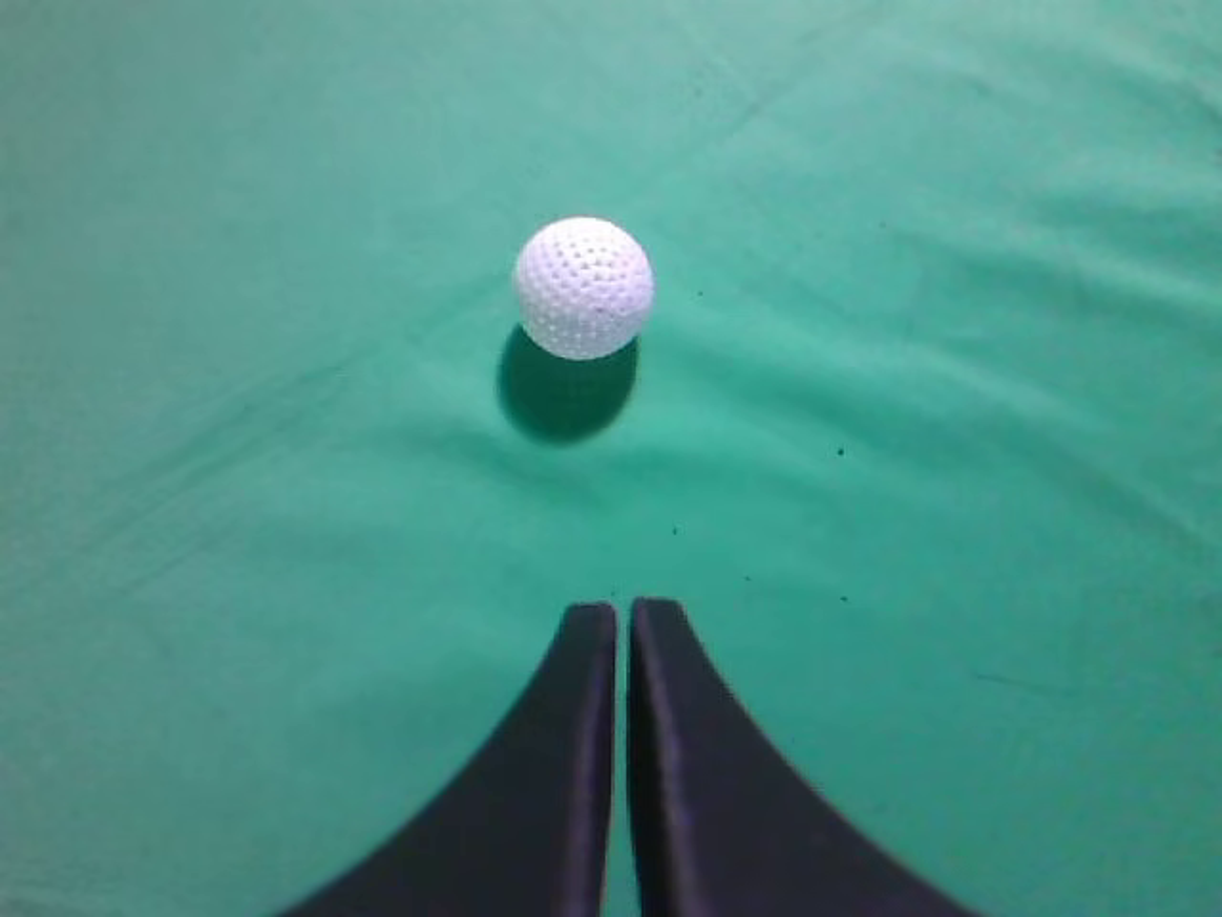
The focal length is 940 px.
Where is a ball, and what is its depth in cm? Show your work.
Position in the image: (583, 276)
Opposite edges: (572, 219), (598, 358)
Span in the image = √((598 - 572)² + (358 - 219)²) = 141 px
Physical span ≈ 3.9 cm
Distance = focal length · physical span / span in the image = 940 · 3.9 / 141 = 26.0 cm
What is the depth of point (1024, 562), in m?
0.264
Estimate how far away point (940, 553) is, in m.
0.265
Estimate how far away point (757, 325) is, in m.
0.285
